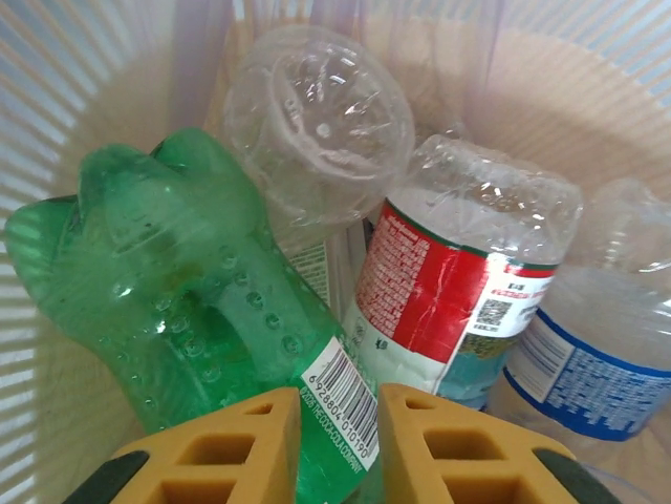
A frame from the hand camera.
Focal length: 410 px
is the gripper right of the green bottle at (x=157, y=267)
Yes
For the tool to point directly at the green bottle, does it move up or down in the camera picture?
Up
